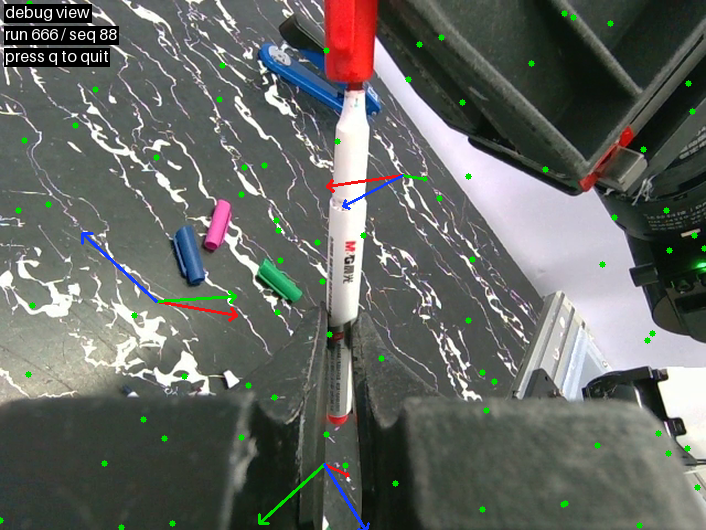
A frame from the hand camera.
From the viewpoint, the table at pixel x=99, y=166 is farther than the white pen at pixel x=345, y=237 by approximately 19 cm.
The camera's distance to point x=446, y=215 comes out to 58 cm.
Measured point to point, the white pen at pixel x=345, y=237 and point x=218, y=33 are 43 cm apart.
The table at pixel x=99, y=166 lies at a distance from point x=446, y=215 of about 41 cm.
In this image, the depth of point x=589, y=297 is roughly 66 cm.
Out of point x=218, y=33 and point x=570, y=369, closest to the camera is point x=218, y=33.
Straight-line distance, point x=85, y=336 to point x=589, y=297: 67 cm.
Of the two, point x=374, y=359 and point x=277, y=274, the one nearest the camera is point x=374, y=359.
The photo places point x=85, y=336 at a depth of 25 cm.
